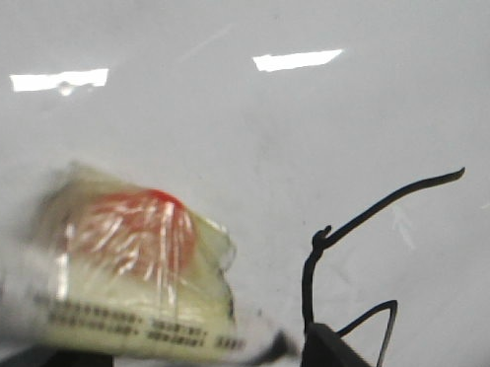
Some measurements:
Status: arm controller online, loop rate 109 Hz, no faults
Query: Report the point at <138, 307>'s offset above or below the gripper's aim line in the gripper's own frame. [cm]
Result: 2.3 up
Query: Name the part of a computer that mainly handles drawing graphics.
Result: The graphics processor (GPU)
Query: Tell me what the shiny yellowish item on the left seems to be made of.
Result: Thin, glossy plastic
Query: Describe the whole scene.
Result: A glossy, pale grey surface fills most of the view, with two bright light reflections near the top. At the lower left is a blurry, shiny, translucent yellowish item with a red patch and a row of small dark marks. At the lower right, a thin black cord-like item bends and sticks up.
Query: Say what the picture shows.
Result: It shows a close view of a shiny pale surface with a blurry yellowish item with a red patch on the left and a thin, bent black cord-like item on the right.
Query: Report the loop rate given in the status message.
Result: The loop rate is 109 Hz.
